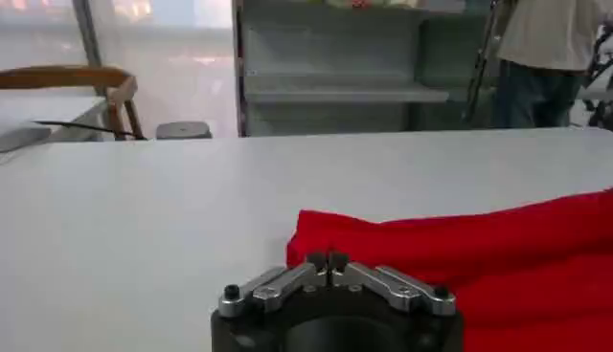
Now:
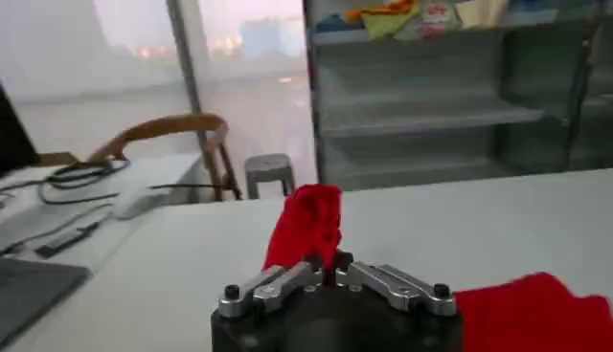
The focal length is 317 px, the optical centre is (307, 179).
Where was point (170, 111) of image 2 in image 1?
[60, 60]
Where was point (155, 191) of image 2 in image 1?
[42, 126]
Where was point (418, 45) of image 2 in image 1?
[345, 20]
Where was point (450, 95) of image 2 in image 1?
[372, 74]
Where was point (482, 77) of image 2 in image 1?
[400, 61]
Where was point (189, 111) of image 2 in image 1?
[85, 63]
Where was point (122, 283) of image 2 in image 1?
out of view
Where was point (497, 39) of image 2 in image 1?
[414, 26]
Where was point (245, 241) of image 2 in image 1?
[166, 175]
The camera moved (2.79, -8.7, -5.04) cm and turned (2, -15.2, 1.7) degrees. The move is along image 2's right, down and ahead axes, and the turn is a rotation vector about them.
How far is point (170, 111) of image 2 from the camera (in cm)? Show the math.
In image 1: (60, 60)
Lens distortion: small
Corrected for the turn = (60, 60) rotated by (-2, 15.2, -1.7) degrees = (173, 94)
Disparity in y = 94 - 111 = -17 px
Pixels from centre = 94 - 179 = -85 px
Depth = (focal length * move down - pixels from centre * move ahead) / disparity = (317 * (-8.7) - (-85) * (-5.04)) / (-17) = (-2757.9 - 428.4) / (-17) = -3186.3 / (-17) = 187.4 cm
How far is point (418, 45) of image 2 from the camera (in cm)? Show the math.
In image 1: (345, 20)
Lens distortion: small
Corrected for the turn = (345, 20) rotated by (-2, 15.2, -1.7) degrees = (429, 21)
Disparity in y = 21 - 45 = -24 px
Pixels from centre = 21 - 179 = -158 px
Depth = (focal length * move down - pixels from centre * move ahead) / disparity = (317 * (-8.7) - (-158) * (-5.04)) / (-24) = (-2757.9 - 796.32) / (-24) = -3554.22 / (-24) = 148.1 cm
